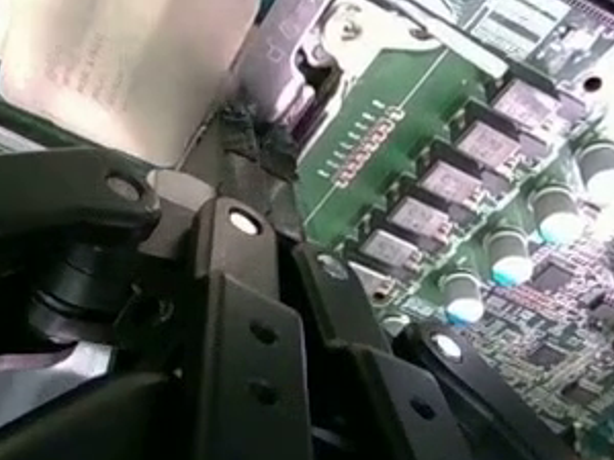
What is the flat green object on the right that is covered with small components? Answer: A circuit board
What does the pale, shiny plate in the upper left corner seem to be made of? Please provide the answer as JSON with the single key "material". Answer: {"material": "metal"}
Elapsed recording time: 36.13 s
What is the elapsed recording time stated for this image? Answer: The stated elapsed recording time is 36.13 seconds.
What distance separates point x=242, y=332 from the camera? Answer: 90 mm.
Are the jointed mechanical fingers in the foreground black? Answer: Yes, the jointed mechanical fingers in the foreground are black.
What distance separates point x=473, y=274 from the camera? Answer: 185 mm.
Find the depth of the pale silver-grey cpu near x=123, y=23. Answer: 137 mm.
